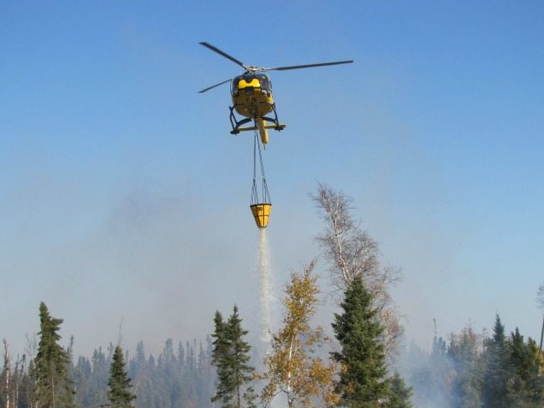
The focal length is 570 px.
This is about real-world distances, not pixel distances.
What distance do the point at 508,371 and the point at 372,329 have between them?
27.4 meters

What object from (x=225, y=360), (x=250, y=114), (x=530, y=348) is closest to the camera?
(x=250, y=114)

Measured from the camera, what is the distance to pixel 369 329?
27.9m

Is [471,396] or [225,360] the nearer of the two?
[225,360]

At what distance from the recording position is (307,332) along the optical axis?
1025 inches

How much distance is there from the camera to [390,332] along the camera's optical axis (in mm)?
34736

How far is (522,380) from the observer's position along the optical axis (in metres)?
46.5

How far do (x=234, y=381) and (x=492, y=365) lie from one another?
92.2 feet

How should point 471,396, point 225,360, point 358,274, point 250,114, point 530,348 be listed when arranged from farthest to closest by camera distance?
1. point 471,396
2. point 530,348
3. point 225,360
4. point 358,274
5. point 250,114

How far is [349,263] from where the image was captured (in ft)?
112

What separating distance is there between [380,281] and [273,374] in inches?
441

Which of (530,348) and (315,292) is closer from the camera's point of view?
(315,292)

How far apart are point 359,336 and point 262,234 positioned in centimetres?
715

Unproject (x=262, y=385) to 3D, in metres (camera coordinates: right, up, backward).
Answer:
(-0.53, -9.65, -30.05)

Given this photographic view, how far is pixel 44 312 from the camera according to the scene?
161 ft

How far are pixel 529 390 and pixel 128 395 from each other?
33.1 meters

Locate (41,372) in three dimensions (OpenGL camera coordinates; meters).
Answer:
(-19.94, -14.52, -48.85)

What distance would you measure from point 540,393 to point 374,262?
76.3 feet

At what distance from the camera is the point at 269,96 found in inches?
911

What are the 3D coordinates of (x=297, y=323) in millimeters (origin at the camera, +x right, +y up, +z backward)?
(1165, -5440, -25801)

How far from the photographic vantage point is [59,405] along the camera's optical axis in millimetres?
56533

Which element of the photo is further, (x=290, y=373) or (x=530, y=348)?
(x=530, y=348)

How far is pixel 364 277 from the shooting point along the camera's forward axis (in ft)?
112
